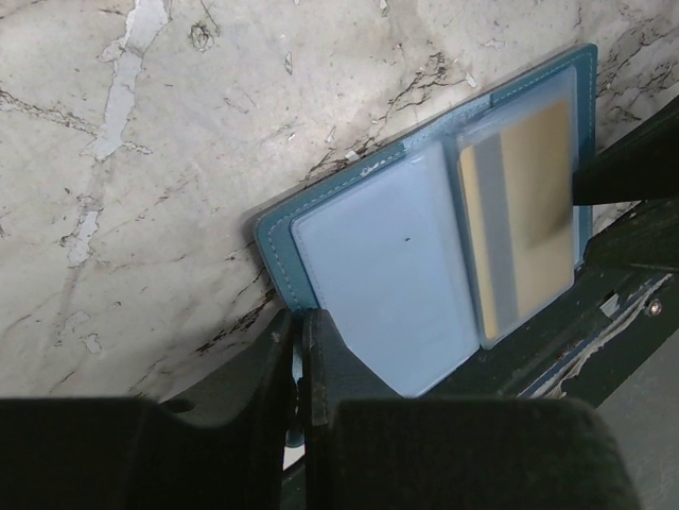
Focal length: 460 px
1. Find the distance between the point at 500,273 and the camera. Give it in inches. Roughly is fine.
8 inches
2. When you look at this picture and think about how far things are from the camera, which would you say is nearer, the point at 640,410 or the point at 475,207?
The point at 475,207
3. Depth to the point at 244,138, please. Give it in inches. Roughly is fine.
5 inches
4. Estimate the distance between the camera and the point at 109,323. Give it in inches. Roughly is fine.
5 inches
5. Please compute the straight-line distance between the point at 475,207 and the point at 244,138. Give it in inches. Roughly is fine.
4 inches
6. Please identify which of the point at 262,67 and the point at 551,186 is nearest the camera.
The point at 262,67
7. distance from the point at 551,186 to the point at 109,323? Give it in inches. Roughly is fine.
7 inches
